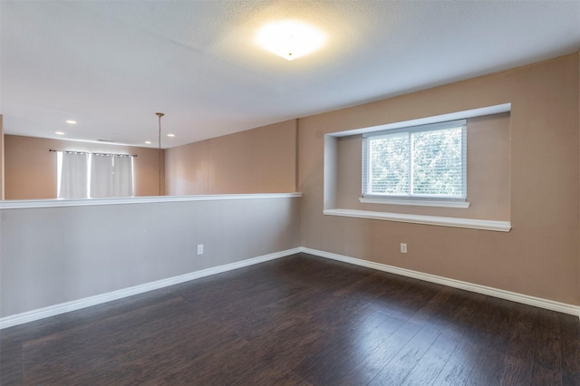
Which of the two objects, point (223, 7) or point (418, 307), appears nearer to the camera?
point (223, 7)

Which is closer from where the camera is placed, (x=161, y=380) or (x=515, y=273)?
(x=161, y=380)

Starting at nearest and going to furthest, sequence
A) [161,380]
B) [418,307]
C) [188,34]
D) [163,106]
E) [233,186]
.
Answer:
[161,380], [188,34], [418,307], [163,106], [233,186]

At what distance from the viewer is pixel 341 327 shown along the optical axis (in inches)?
92.0

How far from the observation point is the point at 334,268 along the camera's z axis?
13.0 ft

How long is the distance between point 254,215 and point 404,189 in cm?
227

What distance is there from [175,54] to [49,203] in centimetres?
180

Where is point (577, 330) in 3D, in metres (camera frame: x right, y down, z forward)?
(2.36, 1.12, 2.26)

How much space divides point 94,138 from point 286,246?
5935 millimetres

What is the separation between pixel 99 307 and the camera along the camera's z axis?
271 centimetres

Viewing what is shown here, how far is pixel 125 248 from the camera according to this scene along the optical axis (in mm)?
3004

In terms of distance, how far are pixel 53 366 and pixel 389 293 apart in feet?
9.66

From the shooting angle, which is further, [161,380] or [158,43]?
[158,43]

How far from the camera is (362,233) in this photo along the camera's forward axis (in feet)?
13.5

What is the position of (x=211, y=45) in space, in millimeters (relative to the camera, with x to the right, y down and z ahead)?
(-676, -1269, 2379)

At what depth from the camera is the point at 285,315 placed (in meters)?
2.55

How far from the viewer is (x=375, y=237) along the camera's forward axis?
3945mm

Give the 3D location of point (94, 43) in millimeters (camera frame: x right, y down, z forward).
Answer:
(-1639, -1259, 2316)

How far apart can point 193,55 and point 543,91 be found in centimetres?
336

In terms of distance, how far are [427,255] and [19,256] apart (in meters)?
4.22

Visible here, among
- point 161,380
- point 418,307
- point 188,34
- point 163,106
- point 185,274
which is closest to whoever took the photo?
point 161,380

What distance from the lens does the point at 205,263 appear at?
3.68 m

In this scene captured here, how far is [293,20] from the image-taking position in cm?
201
